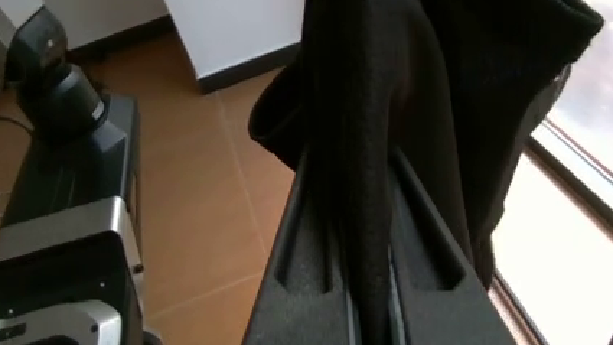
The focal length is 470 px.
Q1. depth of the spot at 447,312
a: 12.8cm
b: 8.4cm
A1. b

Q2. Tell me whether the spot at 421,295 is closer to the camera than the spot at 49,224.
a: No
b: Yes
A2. b

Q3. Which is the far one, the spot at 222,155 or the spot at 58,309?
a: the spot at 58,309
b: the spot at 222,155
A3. b

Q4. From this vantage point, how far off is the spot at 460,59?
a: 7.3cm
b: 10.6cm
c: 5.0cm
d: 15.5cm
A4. d

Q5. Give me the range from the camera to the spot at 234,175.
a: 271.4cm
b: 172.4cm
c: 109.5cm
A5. b

